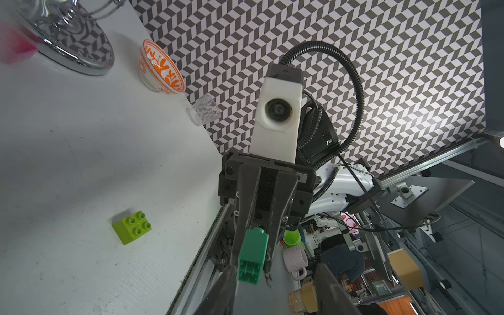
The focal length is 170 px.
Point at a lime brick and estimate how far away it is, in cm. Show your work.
Position in the image: (131, 227)
Opposite edges: (127, 217), (138, 237)
Apparent size = sqrt((138 - 127)^2 + (237 - 217)^2) = 23 px
Physical size ≈ 3.1 cm
Distance from the camera = focal length * physical size / apparent size = 170 * 3.1 / 23 = 22.9 cm
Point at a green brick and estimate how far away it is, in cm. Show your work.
Position in the image: (252, 256)
Opposite edges: (239, 252), (265, 257)
Apparent size = sqrt((265 - 239)^2 + (257 - 252)^2) = 26 px
Physical size ≈ 1.7 cm
Distance from the camera = focal length * physical size / apparent size = 170 * 1.7 / 26 = 11.1 cm
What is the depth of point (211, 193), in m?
0.500
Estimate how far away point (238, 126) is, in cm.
69.2
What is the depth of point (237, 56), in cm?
60.6
